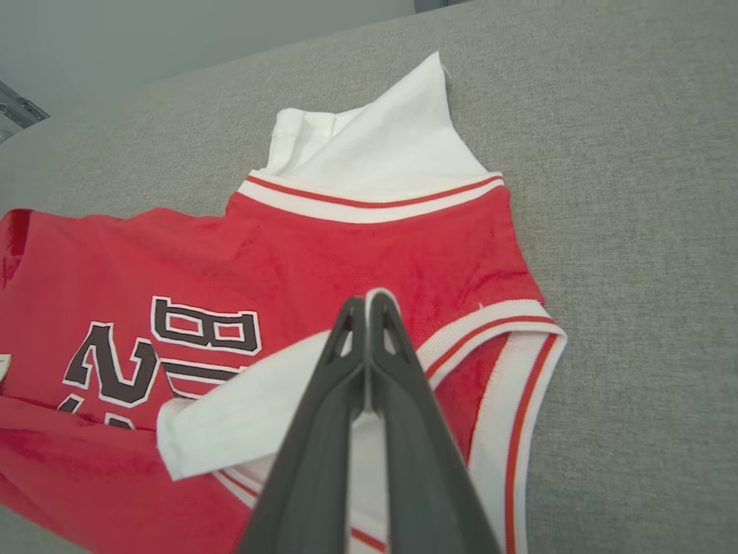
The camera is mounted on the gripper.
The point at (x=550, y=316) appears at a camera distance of 17.3 centimeters.
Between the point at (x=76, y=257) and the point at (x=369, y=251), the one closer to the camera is the point at (x=369, y=251).
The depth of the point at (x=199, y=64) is 75.2 centimeters.
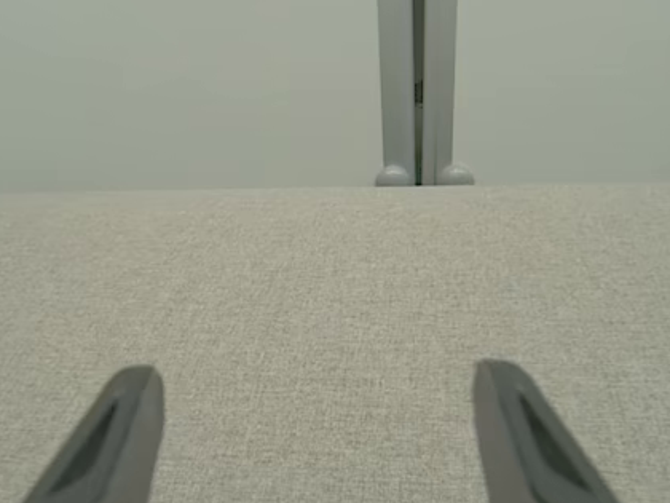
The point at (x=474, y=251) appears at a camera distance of 42.6 centimeters.
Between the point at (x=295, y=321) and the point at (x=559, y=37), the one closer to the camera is the point at (x=295, y=321).
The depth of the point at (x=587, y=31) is 82.3 centimeters.
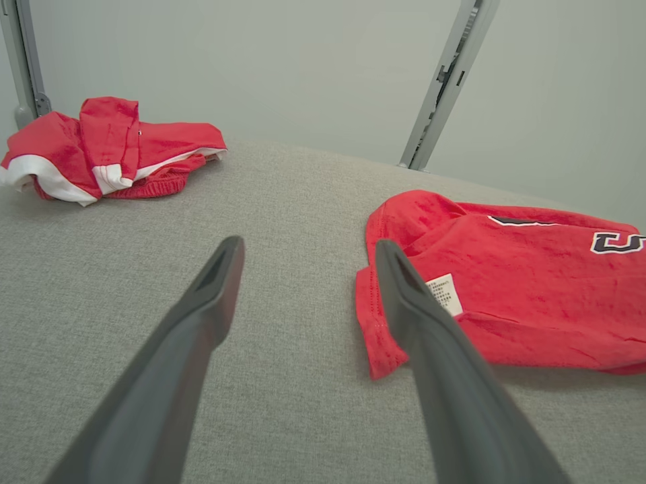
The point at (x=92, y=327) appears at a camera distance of 20.9 centimeters.
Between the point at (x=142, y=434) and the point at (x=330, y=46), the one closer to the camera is the point at (x=142, y=434).
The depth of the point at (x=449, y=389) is 6.6 centimeters.
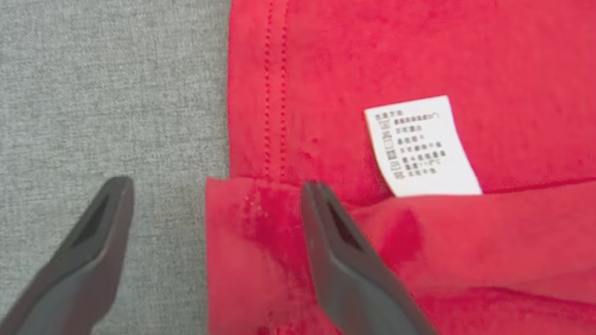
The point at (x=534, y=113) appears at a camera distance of 14.5 centimeters.
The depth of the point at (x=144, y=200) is 13.0 centimeters.
